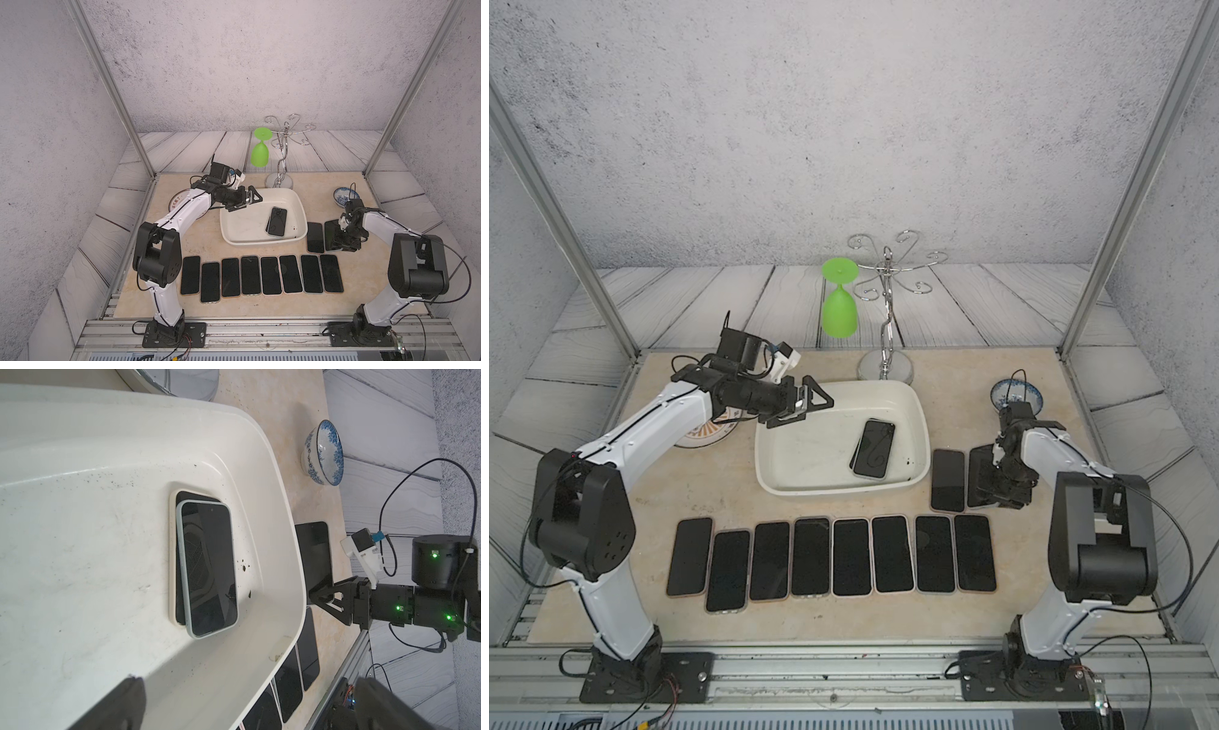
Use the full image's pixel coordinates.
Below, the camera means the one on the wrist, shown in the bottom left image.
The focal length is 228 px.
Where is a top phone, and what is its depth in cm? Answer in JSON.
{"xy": [209, 568], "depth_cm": 27.4}
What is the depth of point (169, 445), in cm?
23.9
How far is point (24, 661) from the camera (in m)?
0.17
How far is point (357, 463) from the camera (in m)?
0.62
